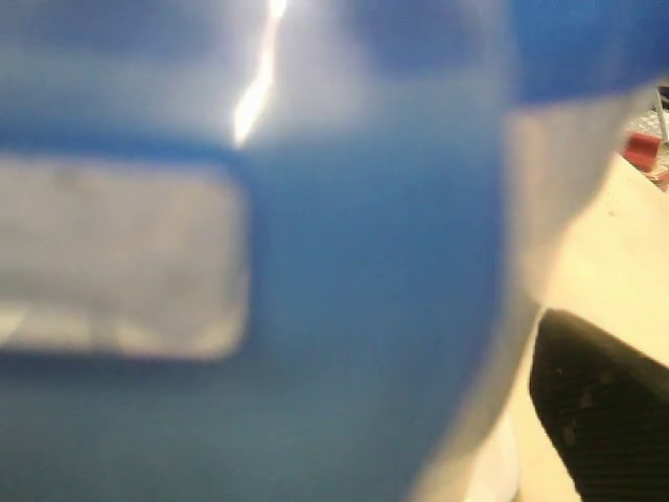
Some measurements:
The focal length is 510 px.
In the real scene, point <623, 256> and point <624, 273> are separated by 2.0 cm, point to point.
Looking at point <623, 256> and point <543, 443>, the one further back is point <623, 256>.
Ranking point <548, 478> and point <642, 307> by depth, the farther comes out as point <642, 307>.
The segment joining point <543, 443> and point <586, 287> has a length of 12.4 cm.
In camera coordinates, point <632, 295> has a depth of 28.1 cm.
